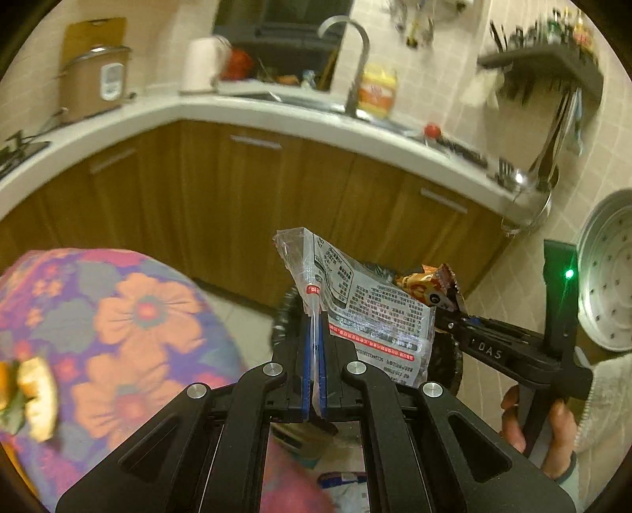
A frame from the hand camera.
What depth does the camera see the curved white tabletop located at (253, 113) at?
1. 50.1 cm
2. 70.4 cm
1
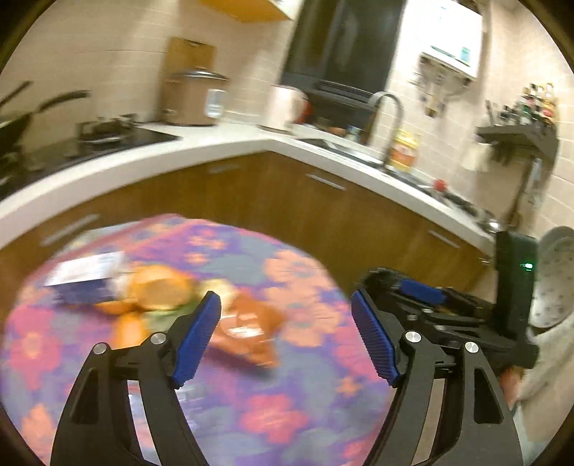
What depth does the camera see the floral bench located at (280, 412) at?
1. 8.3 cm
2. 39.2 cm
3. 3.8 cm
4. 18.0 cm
4
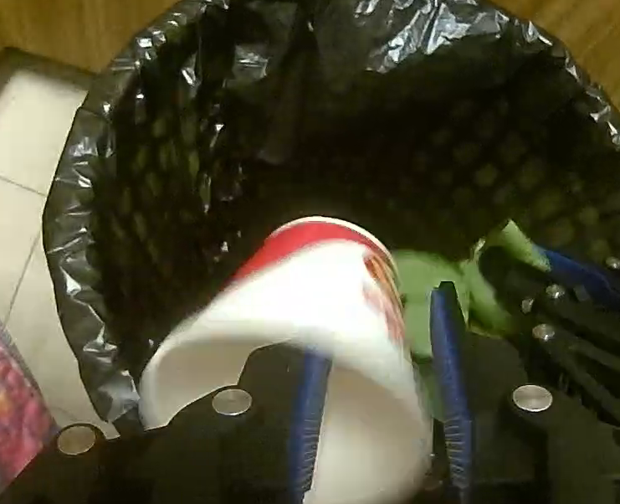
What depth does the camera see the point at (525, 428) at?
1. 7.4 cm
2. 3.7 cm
1
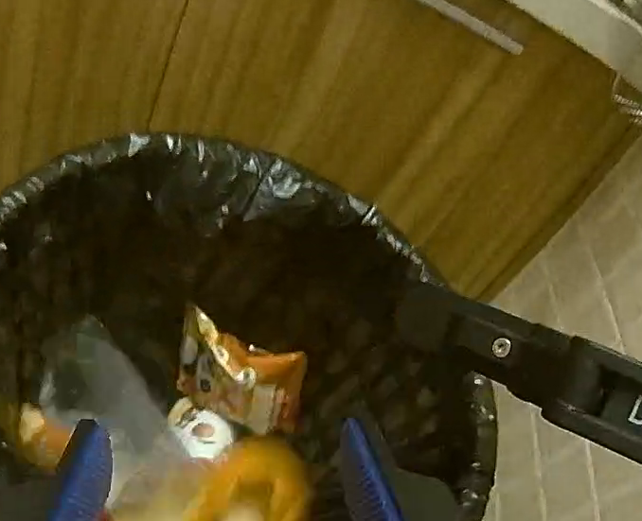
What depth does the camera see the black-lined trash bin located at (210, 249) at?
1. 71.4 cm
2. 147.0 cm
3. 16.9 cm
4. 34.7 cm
4
